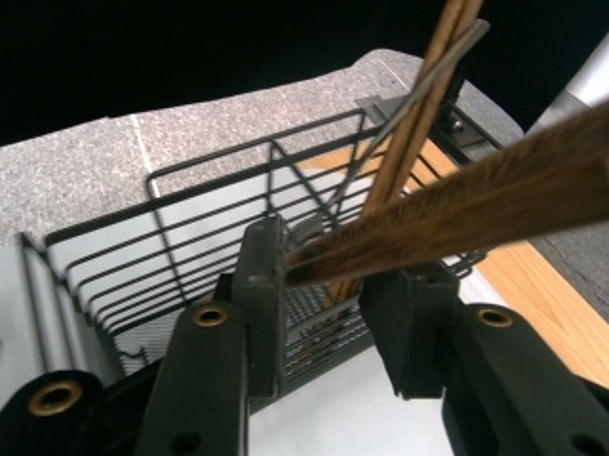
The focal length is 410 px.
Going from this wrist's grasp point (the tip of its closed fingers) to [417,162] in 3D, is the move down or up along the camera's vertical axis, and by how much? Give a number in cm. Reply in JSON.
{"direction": "up", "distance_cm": 7.3}

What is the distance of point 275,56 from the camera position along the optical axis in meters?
1.146

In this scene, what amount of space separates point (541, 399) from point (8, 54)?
1032 millimetres

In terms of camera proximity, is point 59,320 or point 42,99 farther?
point 42,99

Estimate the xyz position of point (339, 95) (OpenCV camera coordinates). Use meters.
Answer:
(0.130, -0.494, 1.546)

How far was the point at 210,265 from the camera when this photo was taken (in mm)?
294

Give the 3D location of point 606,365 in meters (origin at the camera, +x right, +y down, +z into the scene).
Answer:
(0.228, 0.105, 0.320)

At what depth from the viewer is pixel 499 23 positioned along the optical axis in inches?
44.81

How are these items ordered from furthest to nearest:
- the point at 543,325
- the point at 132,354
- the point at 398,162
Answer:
the point at 543,325 → the point at 132,354 → the point at 398,162

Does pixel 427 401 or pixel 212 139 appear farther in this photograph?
pixel 212 139

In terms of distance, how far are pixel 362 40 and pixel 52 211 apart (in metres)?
1.037

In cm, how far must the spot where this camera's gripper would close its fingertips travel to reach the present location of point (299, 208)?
24.2

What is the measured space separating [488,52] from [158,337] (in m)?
1.263

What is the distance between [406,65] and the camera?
5.636 ft

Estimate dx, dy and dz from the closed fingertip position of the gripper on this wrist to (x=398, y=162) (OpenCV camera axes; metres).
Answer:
(0.047, -0.044, 0.114)

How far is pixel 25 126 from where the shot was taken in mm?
928

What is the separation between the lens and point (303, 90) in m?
1.539

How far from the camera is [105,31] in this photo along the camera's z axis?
0.858m

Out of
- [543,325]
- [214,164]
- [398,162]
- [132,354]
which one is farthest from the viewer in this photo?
[214,164]

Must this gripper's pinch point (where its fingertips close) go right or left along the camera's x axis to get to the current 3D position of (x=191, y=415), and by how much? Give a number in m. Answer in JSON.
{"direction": "left", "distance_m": 0.018}

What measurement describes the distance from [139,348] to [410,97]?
0.221m

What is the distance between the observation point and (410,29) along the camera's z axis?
4.463 ft

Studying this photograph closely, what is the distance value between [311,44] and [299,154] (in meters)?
1.090

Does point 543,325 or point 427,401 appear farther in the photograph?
point 543,325

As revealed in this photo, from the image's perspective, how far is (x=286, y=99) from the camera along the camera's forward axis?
1.493 meters

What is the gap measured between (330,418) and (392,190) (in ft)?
0.473

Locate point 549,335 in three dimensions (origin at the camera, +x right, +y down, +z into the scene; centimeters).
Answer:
(19.1, 8.4, 32.9)
